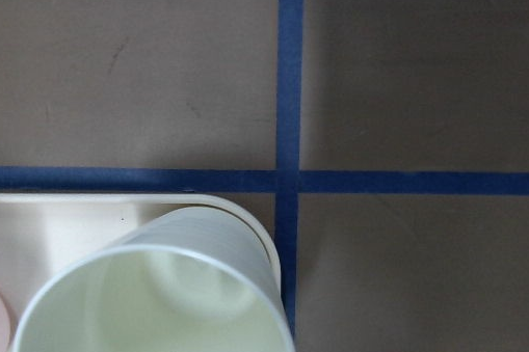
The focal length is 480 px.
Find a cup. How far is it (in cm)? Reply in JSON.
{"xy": [183, 291], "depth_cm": 21.3}
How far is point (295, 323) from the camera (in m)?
0.220
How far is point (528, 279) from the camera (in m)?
0.216
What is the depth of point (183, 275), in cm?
21.1
